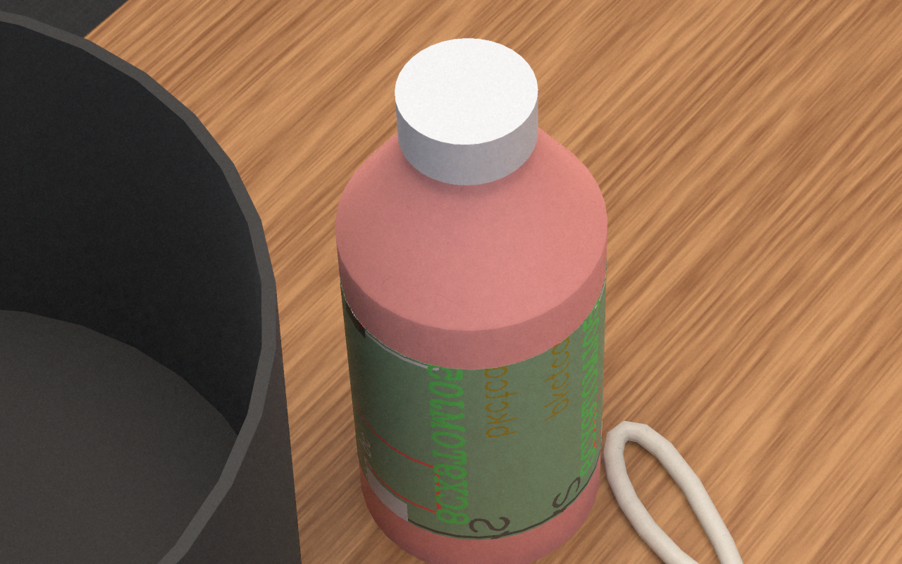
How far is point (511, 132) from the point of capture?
0.53m

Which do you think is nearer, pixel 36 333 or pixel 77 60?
pixel 77 60

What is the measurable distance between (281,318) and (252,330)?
0.298ft

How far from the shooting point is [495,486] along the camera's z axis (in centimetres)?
60.4

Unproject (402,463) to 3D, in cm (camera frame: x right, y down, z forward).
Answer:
(-1.2, 4.3, 60.6)

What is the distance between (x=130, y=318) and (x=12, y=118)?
6.9 centimetres

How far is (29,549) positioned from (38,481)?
0.02 metres

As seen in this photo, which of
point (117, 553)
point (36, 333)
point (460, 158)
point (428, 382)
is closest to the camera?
point (460, 158)

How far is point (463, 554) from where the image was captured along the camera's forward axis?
0.63 m

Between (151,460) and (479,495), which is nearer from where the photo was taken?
(479,495)

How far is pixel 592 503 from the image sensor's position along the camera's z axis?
2.113 ft

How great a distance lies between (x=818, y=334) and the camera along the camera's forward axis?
67.5 centimetres

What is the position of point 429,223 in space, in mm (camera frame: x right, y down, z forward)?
(-5, -12, 549)

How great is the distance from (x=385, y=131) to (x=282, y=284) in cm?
6.0

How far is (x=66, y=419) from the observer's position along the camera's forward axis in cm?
66.1

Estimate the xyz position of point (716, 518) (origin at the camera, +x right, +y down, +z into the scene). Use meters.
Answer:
(0.065, 0.058, 0.635)

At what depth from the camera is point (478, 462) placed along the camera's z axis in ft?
1.95

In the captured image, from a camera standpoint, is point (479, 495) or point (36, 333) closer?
point (479, 495)

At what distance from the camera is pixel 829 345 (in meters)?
0.67

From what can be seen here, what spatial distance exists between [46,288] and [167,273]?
0.168ft

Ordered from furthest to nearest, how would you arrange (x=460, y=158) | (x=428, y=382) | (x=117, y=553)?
1. (x=117, y=553)
2. (x=428, y=382)
3. (x=460, y=158)

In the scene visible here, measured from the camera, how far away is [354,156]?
0.72 m

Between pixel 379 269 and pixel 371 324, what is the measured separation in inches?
0.65
